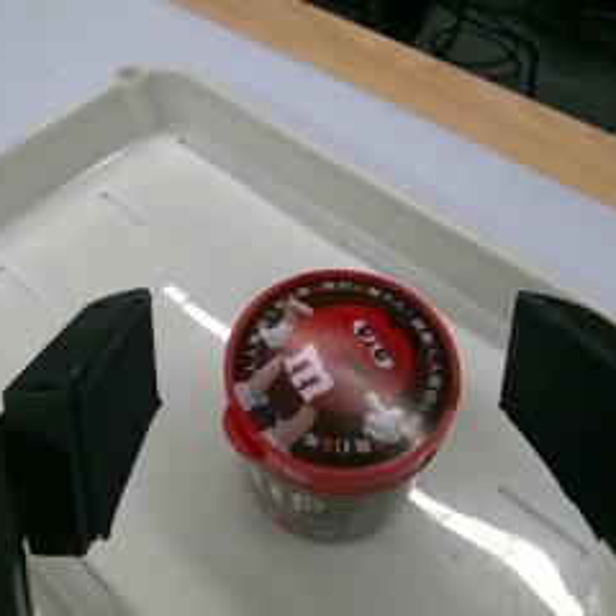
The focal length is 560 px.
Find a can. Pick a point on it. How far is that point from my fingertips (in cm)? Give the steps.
Where the fingertips would meet: at (325, 340), depth: about 11.2 cm
Can: at (340, 350), depth: about 15.2 cm
Forward = object depth - fingertip depth = 15.2 - 11.2 = 4.0 cm
Right of the fingertips: about 0.7 cm
Down from the fingertips: about 0.5 cm
Straight-line distance = sqrt(forward^2 + right^2 + down^2) = sqrt(4.0^2 + 0.7^2 + 0.5^2) = 4.1 cm
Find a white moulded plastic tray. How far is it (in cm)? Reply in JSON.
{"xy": [160, 193], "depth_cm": 29.1}
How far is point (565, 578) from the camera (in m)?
0.187
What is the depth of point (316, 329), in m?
0.156
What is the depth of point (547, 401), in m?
0.091
